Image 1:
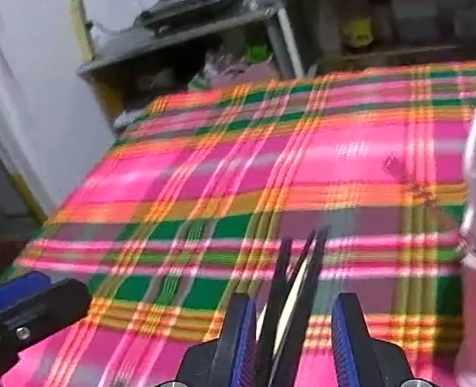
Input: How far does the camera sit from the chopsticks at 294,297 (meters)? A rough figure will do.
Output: 0.32
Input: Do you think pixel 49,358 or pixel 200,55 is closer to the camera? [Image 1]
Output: pixel 49,358
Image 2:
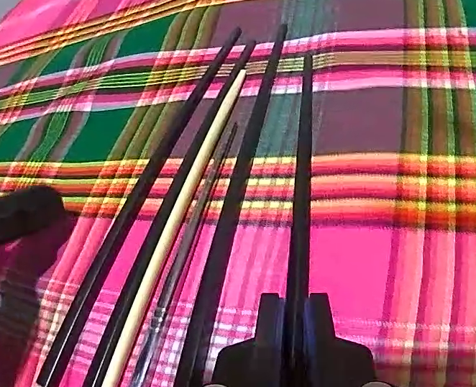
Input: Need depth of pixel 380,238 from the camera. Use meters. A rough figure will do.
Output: 0.14
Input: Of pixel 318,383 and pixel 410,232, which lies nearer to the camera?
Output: pixel 318,383
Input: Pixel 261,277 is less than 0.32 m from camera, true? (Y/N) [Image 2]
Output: Y.
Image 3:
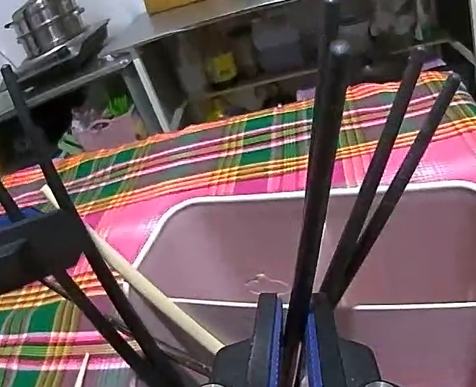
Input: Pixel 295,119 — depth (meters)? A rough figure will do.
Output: 0.55
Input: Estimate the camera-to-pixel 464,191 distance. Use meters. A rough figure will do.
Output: 0.16
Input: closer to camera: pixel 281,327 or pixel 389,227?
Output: pixel 281,327
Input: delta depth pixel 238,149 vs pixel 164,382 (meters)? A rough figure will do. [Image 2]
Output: 0.05
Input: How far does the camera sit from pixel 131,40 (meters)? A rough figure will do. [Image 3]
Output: 1.23
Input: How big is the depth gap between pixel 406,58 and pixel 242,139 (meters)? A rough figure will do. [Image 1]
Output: 0.93
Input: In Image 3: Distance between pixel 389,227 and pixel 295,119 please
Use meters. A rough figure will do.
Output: 0.38
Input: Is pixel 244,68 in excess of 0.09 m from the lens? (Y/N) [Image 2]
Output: Y.
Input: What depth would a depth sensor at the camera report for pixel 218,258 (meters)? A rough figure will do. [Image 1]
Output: 0.39
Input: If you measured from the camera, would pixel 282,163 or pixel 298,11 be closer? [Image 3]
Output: pixel 282,163
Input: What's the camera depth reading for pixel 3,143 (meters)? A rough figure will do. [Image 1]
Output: 1.36
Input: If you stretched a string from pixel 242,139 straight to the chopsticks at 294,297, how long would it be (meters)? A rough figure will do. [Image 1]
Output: 0.28
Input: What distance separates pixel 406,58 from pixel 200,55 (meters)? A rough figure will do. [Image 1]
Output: 0.74
